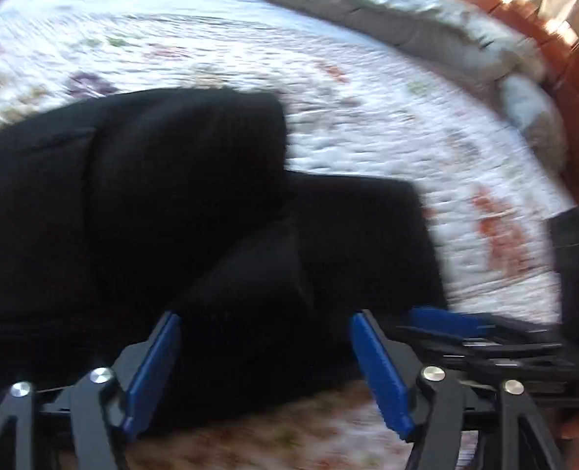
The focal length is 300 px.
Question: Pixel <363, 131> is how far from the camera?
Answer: 343 millimetres

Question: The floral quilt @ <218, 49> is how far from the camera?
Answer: 380 millimetres

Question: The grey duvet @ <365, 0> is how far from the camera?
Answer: 689 millimetres

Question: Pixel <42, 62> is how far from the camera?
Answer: 236 millimetres

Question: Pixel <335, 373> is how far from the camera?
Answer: 165 millimetres

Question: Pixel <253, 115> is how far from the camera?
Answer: 131 millimetres

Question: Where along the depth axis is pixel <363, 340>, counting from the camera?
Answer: 106 millimetres

